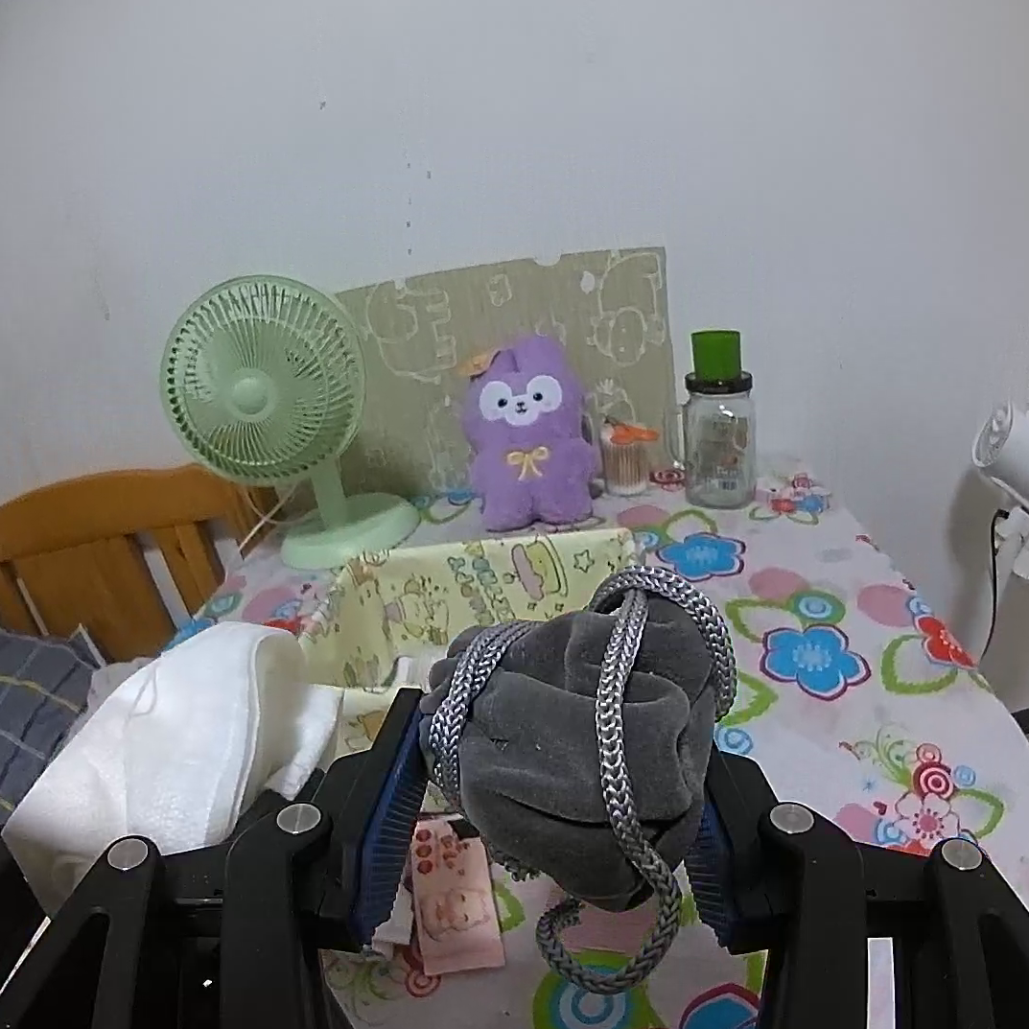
Would choosing the purple plush toy be an error if the request was for whichever of the purple plush toy and the green lid is further left in the image? no
Moving the green lid the greatest distance sideways to touch a side border, which border, left or right, would it touch? left
